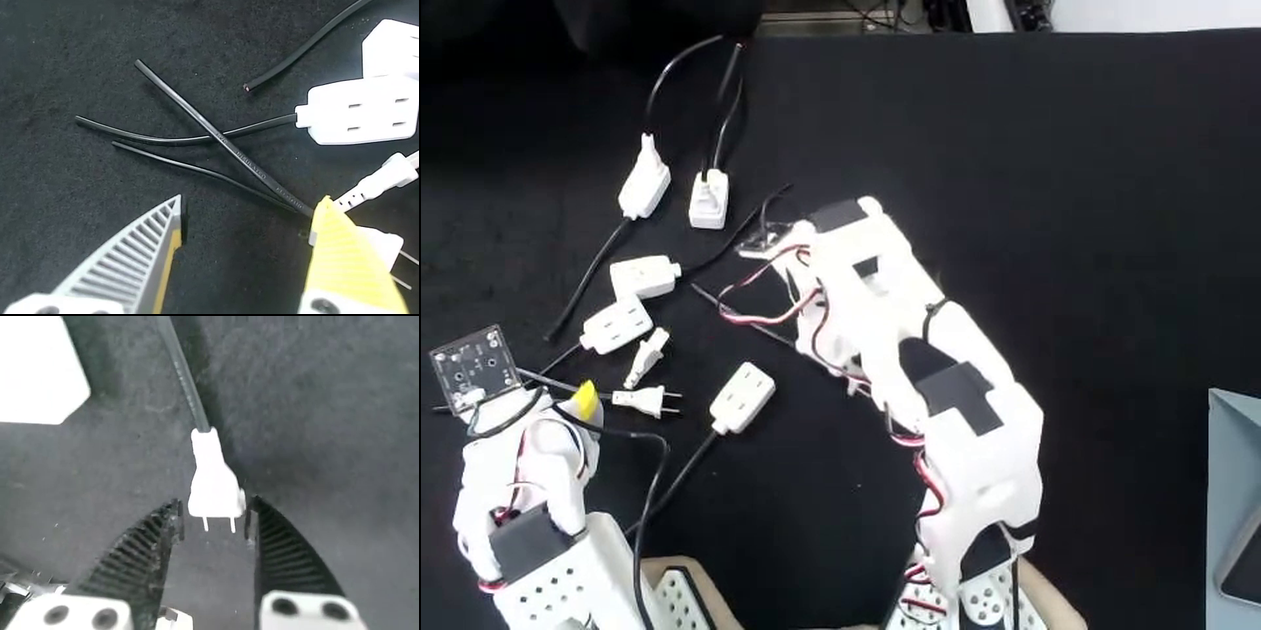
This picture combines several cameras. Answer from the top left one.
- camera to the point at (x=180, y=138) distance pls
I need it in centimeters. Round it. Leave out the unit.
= 18
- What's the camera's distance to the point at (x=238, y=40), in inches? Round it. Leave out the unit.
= 8
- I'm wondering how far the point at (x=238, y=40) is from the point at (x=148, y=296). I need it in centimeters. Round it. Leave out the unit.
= 16
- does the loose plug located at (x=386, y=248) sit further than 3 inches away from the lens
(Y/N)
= Y.
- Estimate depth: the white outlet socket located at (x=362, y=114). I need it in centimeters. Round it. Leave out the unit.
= 16
